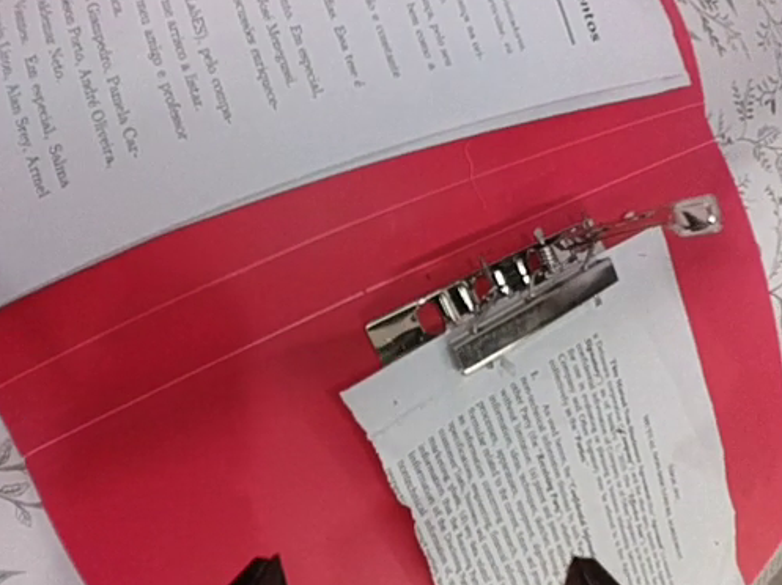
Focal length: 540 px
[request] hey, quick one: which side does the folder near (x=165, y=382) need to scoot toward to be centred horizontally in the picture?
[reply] Right.
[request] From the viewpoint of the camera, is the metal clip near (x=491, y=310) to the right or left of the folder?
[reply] Right.
